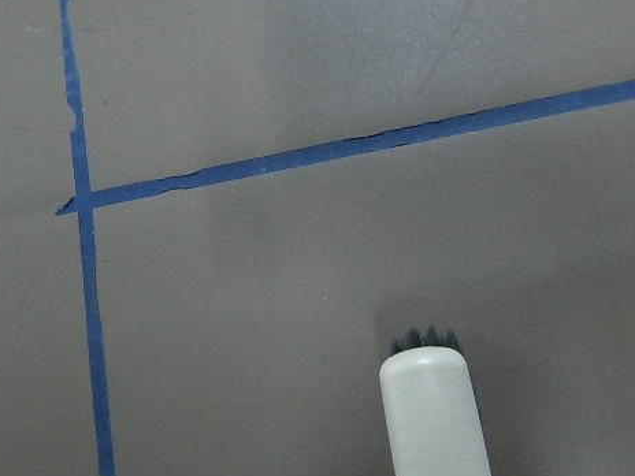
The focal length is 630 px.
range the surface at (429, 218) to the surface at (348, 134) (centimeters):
6
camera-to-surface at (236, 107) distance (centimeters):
37
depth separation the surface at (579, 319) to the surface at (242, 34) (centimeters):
5
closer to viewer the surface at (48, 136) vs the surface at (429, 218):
surface at (429, 218)
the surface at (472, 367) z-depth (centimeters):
33
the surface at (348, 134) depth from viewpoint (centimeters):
35
